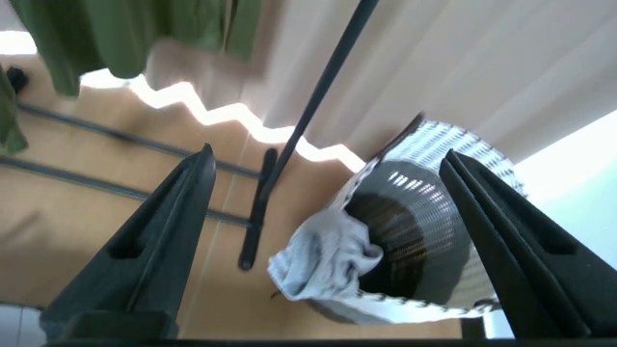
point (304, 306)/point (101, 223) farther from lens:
point (304, 306)
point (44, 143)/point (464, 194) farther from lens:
point (44, 143)
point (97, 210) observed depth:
29.1 inches
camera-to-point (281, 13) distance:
26.8 inches
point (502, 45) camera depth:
28.0 inches
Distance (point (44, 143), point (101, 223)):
9.6 inches
